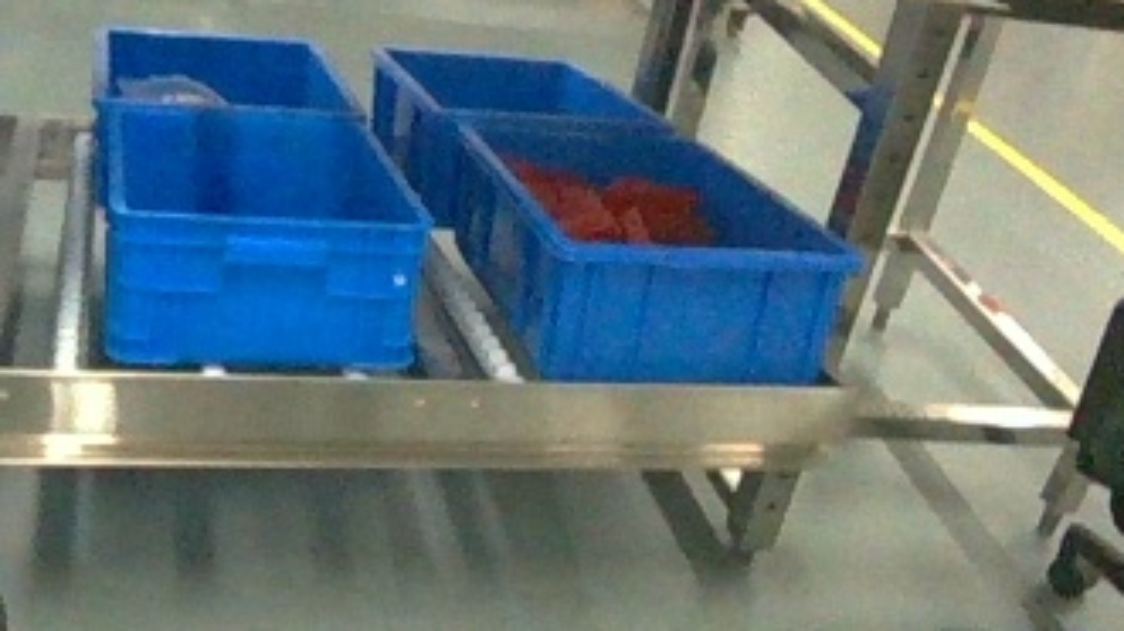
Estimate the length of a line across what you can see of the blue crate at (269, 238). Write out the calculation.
Actual size: about 31.7 cm
Endpoints: (111, 236), (427, 241)
Apparent size = sqrt((427 - 111)^2 + (241 - 236)^2) = 316 px
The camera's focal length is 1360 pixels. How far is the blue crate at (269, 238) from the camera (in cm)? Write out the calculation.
Depth = focal length * actual size / apparent size = 1360 * 31.7 / 316 = 136.4 cm
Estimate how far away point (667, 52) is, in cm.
217.3
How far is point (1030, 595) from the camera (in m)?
1.802
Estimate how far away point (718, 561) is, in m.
1.777
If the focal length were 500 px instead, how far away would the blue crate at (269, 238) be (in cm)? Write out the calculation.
Depth = focal length * actual size / apparent size = 500 * 31.7 / 316 = 50.2 cm
